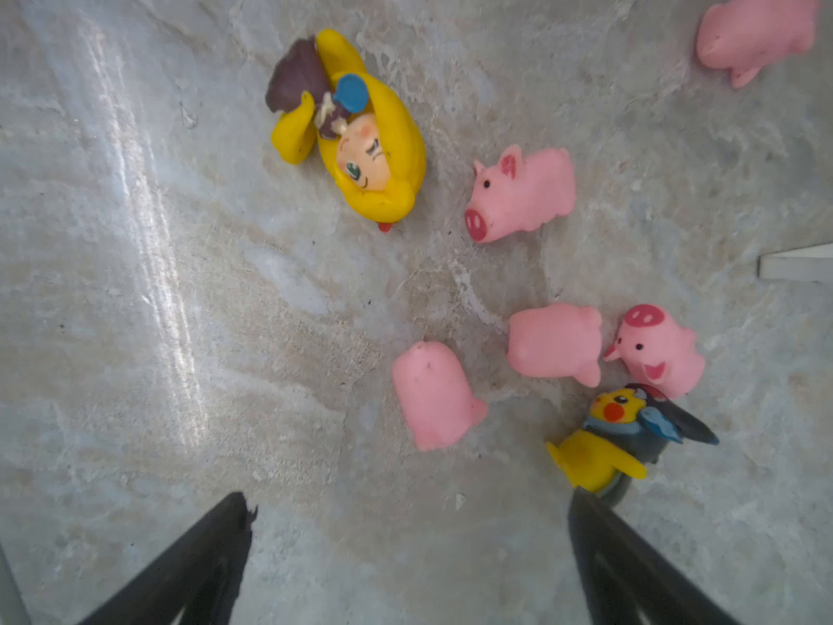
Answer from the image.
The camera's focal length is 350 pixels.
Say which is nearer to the lens: the black-and-yellow creature or the small pink pig at (x=522, y=191).
The small pink pig is in front.
If I'm looking through this camera, how far away is the toy at (x=747, y=31)? No need to be exact.
Approximately 6 in.
How distant is the toy at (x=747, y=31) from the black-and-yellow creature at (x=633, y=422)? No need to be exact.
approx 7 in
